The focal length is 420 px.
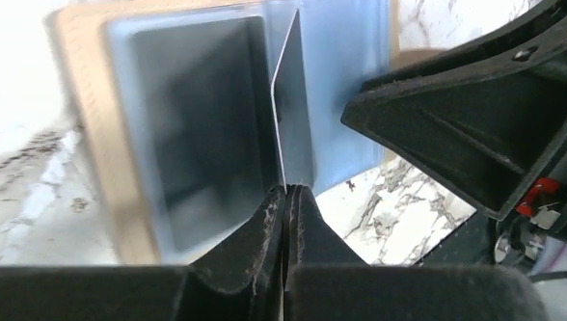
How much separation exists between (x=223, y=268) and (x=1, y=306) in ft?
0.153

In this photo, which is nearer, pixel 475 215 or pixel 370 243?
pixel 370 243

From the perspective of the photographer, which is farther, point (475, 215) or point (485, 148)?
point (475, 215)

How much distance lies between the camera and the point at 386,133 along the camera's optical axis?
18.5cm

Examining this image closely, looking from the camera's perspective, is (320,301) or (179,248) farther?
(179,248)

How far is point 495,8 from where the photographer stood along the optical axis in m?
0.281

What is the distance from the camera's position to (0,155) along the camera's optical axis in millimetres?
133

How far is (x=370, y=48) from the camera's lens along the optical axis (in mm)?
215

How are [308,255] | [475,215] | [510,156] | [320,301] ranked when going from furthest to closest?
[475,215]
[510,156]
[308,255]
[320,301]

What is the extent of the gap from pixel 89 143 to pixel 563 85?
0.165m

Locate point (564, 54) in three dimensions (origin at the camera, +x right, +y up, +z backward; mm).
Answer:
(94, 35, -130)

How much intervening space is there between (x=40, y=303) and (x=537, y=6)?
0.649 ft

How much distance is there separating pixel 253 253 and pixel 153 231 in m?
0.094

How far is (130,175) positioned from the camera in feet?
0.520

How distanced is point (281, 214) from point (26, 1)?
0.097m

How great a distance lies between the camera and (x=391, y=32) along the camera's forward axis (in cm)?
22.2

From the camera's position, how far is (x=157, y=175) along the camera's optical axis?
0.539 ft

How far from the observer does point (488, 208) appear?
167 mm

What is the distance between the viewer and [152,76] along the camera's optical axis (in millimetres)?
153

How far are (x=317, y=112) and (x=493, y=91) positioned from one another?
8.1cm

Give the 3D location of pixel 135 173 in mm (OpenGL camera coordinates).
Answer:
(-54, -4, -159)

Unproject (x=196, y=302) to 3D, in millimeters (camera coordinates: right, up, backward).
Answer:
(-7, -12, -37)

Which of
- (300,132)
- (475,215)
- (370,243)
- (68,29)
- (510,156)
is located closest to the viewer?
(68,29)
